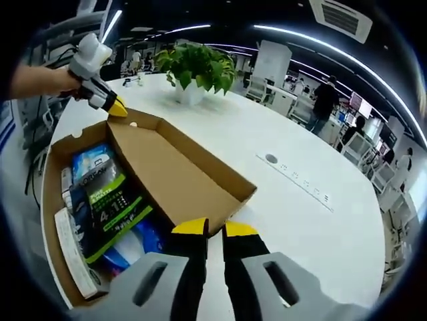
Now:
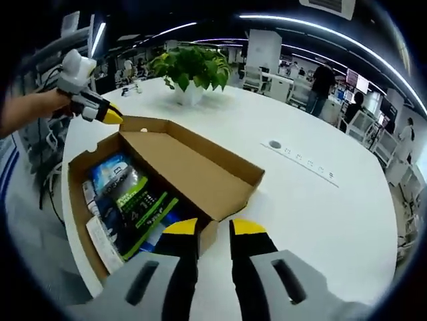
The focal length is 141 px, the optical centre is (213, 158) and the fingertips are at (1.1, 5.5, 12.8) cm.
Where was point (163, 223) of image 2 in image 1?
[133, 231]
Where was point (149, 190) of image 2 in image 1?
[124, 191]
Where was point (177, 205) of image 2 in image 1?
[150, 215]
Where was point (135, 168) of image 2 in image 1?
[116, 163]
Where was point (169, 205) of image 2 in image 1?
[142, 213]
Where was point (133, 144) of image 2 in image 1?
[116, 136]
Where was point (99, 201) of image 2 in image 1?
[74, 192]
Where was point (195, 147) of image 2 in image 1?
[185, 151]
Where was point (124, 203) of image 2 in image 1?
[96, 200]
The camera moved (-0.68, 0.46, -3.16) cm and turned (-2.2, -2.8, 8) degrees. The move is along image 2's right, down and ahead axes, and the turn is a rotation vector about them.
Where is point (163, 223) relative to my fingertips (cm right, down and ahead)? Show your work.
In image 1: (133, 231)
Lens distortion: too large to triangulate
Estimated depth ≈ 15.7 cm
Right of the camera ≈ -6.5 cm
Down from the camera ≈ 8.3 cm
Offset = (right, down, depth) - fingertips = (-6.5, 8.3, 15.7) - (1.1, 5.5, 12.8) = (-7.6, 2.8, 2.9) cm
Between the fingers? no
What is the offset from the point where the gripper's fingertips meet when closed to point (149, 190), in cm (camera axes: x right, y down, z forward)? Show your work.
In image 1: (124, 191)
Lens distortion: too large to triangulate
Estimated depth ≈ 19.9 cm
Right of the camera ≈ -10.0 cm
Down from the camera ≈ 5.1 cm
Offset = (right, down, depth) - fingertips = (-10.0, 5.1, 19.9) - (1.1, 5.5, 12.8) = (-11.1, -0.4, 7.1) cm
Between the fingers? no
